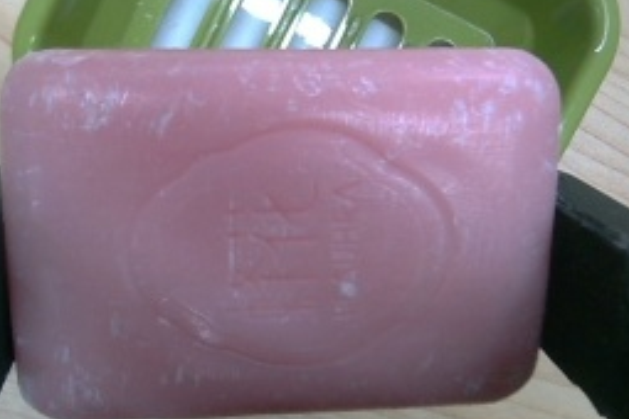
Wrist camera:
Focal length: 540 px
Question: Ignore everything else; how wide is the pink soap bar at x=279, y=205 in mm?
Answer: 46mm

Question: How long is the pink soap bar at x=279, y=205 from one end to the other in mm?
Answer: 71mm

